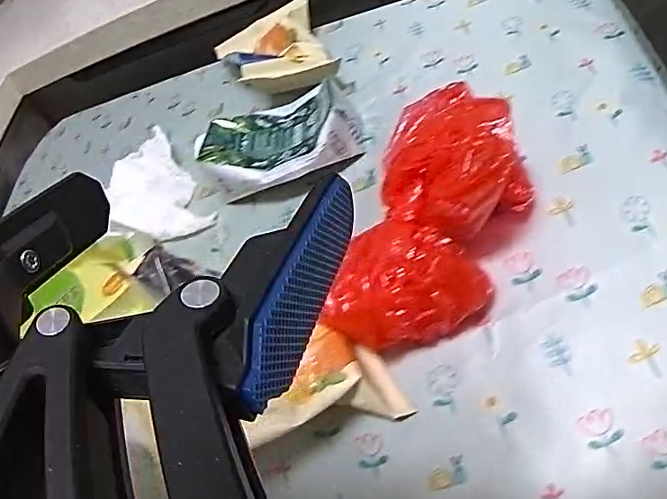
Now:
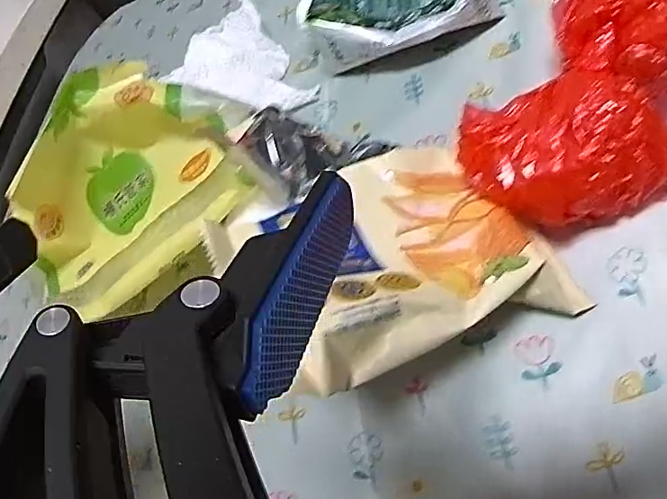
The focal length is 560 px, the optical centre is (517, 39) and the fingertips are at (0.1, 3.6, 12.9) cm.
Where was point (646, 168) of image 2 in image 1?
[448, 304]
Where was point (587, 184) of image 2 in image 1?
[394, 318]
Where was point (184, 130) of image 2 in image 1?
[102, 255]
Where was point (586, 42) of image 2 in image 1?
[400, 194]
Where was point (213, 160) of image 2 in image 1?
[125, 281]
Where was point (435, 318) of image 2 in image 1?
[273, 417]
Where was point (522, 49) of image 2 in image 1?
[376, 185]
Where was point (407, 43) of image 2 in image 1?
[279, 181]
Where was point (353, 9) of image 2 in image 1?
[237, 149]
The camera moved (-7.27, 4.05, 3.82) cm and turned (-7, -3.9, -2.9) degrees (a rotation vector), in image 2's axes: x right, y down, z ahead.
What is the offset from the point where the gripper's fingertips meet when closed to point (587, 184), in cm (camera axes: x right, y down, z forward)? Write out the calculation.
In image 1: (394, 318)
Lens distortion: too large to triangulate
Depth by eye ≈ 20.7 cm
Right of the camera ≈ 2.7 cm
Down from the camera ≈ 5.5 cm
From the fingertips = (right, down, depth) - fingertips = (2.7, 5.5, 20.7) - (0.1, 3.6, 12.9) = (2.6, 1.9, 7.8) cm
Between the fingers? no
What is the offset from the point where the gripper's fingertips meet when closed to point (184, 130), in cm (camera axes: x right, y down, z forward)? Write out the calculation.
In image 1: (102, 255)
Lens distortion: too large to triangulate
Depth by eye ≈ 24.7 cm
Right of the camera ≈ -17.1 cm
Down from the camera ≈ 4.7 cm
From the fingertips = (right, down, depth) - fingertips = (-17.1, 4.7, 24.7) - (0.1, 3.6, 12.9) = (-17.2, 1.1, 11.8) cm
Between the fingers? no
